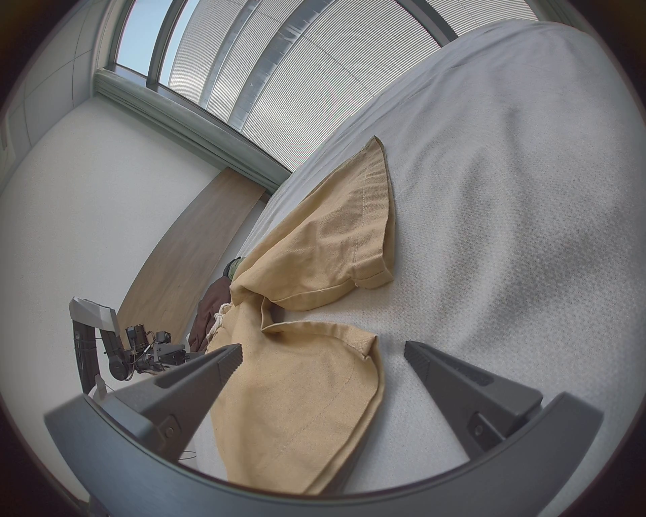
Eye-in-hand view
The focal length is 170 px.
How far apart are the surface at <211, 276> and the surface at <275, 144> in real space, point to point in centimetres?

105 centimeters

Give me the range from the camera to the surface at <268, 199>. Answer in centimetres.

139 centimeters

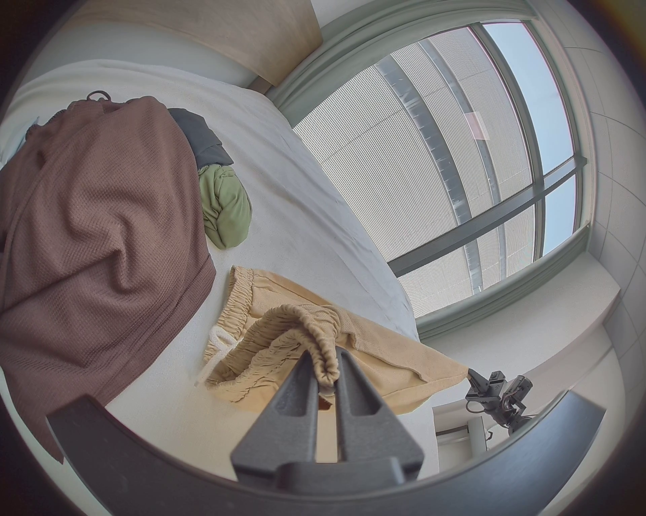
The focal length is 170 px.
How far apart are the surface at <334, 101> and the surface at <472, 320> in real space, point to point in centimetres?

230 centimeters

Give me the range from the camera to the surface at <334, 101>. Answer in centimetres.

85 centimeters

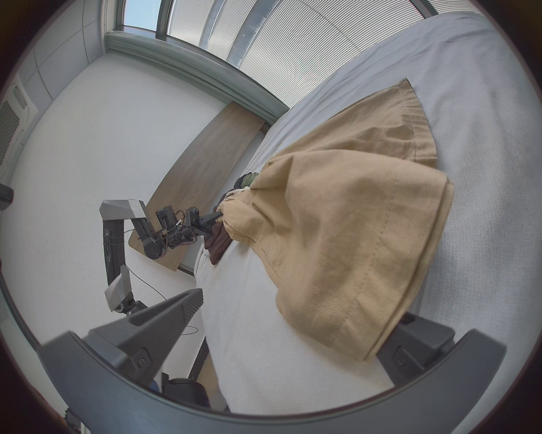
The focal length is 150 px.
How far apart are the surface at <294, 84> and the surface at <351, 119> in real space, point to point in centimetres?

117 centimeters

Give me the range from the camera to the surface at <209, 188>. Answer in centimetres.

101 centimeters

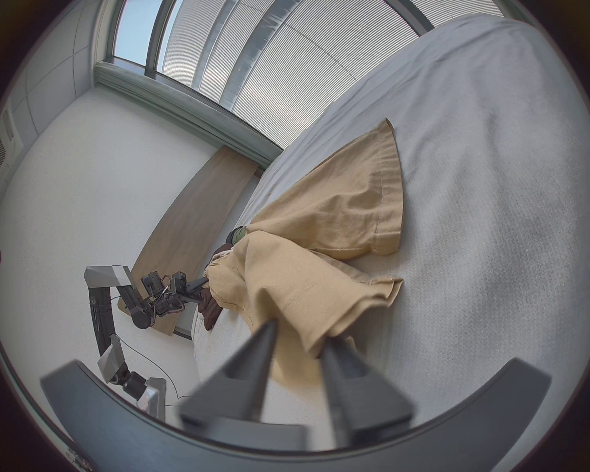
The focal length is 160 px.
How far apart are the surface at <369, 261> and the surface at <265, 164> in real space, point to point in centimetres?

144 centimeters

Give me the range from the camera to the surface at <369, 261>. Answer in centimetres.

14 centimeters

